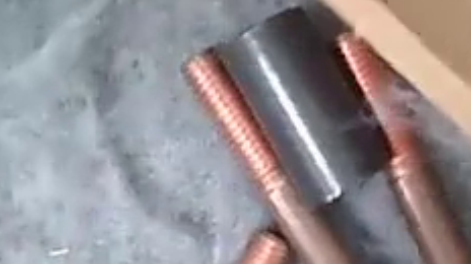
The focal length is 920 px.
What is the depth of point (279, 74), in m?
0.172
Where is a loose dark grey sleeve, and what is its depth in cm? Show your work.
Pixel: (295, 104)
Edges: (260, 23), (359, 186)
Apparent span = sqrt((359 - 260)**2 + (186 - 23)**2) = 191 px
Physical span ~ 3.6 cm
Distance from the camera = focal length * physical span / apparent span = 920 * 3.6 / 191 = 17.3 cm
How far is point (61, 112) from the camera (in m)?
0.191
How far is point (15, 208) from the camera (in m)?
0.195
